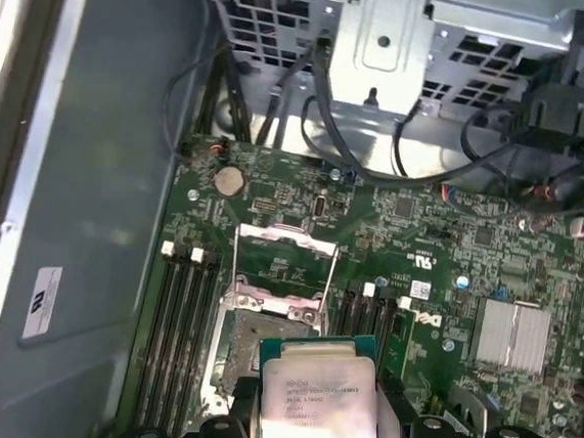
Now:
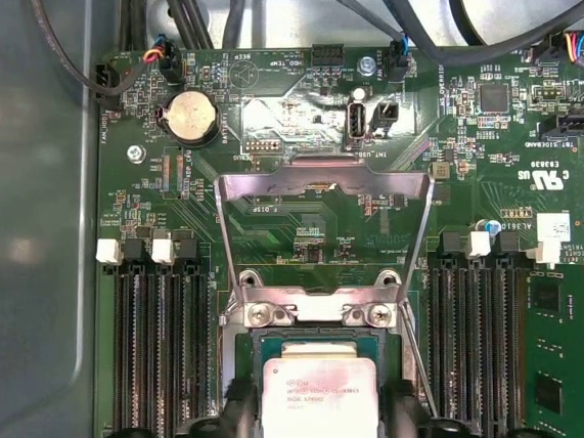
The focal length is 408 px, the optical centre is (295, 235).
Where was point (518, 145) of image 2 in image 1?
[410, 238]
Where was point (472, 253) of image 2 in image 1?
[363, 293]
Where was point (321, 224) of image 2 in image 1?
[288, 258]
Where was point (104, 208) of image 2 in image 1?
[167, 221]
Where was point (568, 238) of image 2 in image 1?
[427, 298]
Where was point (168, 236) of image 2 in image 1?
[200, 246]
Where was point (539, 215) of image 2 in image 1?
[414, 281]
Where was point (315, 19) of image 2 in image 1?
[314, 135]
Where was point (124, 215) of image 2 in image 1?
[178, 228]
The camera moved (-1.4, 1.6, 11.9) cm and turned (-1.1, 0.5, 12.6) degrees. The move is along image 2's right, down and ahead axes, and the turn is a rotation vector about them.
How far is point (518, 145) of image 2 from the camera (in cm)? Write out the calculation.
In image 1: (410, 238)
Lens distortion: small
Without the rotation = (410, 238) rotated by (1.1, -0.5, -12.6) degrees = (403, 206)
Shift in x = 403 - 518 = -115 px
Pixels from centre = 403 - 295 = 108 px
Depth = (focal length · move right - pixels from centre · move ahead) / shift = (408 · (-1.4) - 108 · 11.9) / (-115) = (-571.2 - 1285.2) / (-115) = -1856.4 / (-115) = 16.1 cm
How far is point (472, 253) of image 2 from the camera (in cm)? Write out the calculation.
In image 1: (363, 293)
Lens distortion: small
Without the rotation = (363, 293) rotated by (1.1, -0.5, -12.6) degrees = (369, 269)
Shift in x = 369 - 472 = -103 px
Pixels from centre = 369 - 295 = 74 px
Depth = (focal length · move right - pixels from centre · move ahead) / shift = (408 · (-1.4) - 74 · 11.9) / (-103) = (-571.2 - 880.6) / (-103) = -1451.8 / (-103) = 14.1 cm
